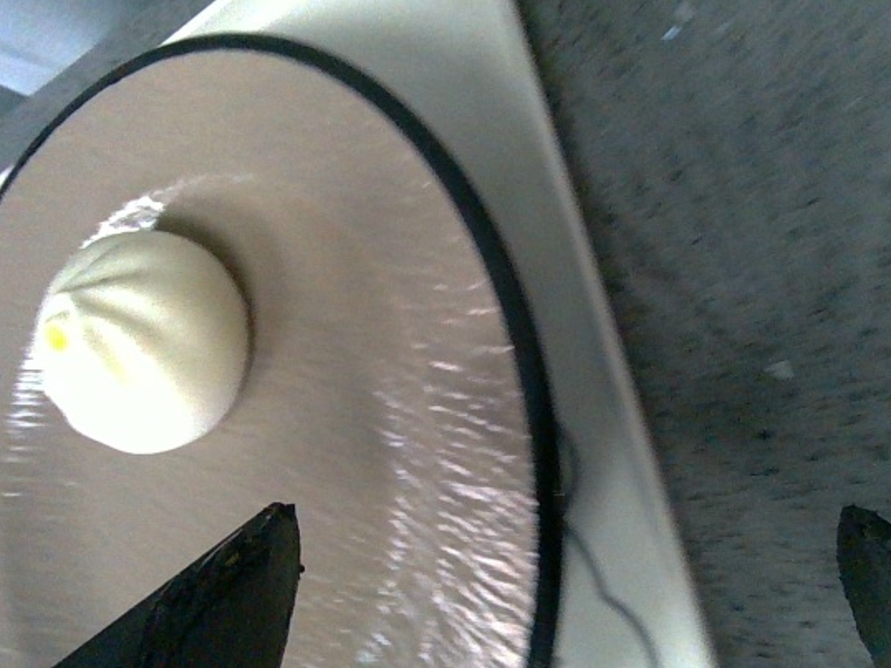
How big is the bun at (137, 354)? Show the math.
Physical size ~ 5.9 cm
Edges: (102, 444), (184, 239)
Size in pixels = sqrt((184 - 102)**2 + (444 - 239)**2) = 221 px
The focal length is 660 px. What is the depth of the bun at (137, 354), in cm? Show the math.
Distance = focal length * physical size / size in pixels = 660 * 5.9 / 221 = 17.6 cm
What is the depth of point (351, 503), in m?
0.177
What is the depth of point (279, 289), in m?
0.188
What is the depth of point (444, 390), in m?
0.164
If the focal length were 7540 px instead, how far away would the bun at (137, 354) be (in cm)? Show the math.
Distance = focal length * physical size / size in pixels = 7540 * 5.9 / 221 = 201.3 cm
